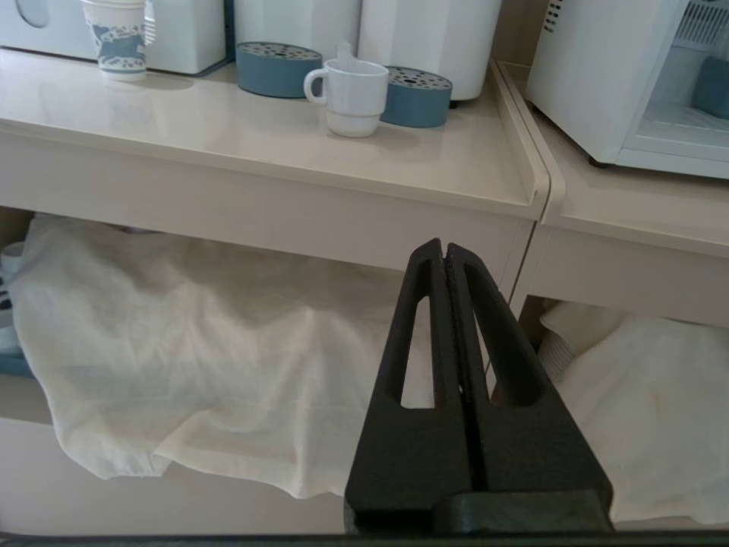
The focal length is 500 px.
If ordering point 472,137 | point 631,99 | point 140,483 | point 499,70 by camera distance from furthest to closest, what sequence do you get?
point 499,70 > point 140,483 > point 472,137 > point 631,99

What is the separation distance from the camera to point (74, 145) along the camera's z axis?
51.6 centimetres

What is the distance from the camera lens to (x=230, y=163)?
502 millimetres

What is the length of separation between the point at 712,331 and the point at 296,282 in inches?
24.10

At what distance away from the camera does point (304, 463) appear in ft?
2.494

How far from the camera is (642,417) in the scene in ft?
2.388

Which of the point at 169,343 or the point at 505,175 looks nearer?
the point at 505,175

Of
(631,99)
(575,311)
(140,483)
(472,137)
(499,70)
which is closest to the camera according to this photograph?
(631,99)

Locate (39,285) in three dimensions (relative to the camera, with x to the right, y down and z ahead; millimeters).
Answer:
(-506, 19, 814)

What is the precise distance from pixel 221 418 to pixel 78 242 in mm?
369

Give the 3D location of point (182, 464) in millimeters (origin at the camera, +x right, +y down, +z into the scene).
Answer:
(-275, 290, 773)

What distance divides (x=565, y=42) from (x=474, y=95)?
14.5 cm

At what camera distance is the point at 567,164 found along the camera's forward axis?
59.6 centimetres

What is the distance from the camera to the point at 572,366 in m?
0.722

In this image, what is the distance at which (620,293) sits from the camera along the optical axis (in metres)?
0.521

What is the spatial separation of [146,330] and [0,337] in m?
0.262

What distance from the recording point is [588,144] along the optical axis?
1.977 feet

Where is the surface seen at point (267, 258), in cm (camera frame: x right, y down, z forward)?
(-15.7, -2.4, 83.0)

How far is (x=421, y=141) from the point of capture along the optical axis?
59.9 cm

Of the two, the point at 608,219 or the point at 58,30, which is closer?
the point at 608,219

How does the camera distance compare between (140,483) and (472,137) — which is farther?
(140,483)

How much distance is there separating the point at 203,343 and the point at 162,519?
1.240 feet

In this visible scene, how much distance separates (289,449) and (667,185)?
641 mm
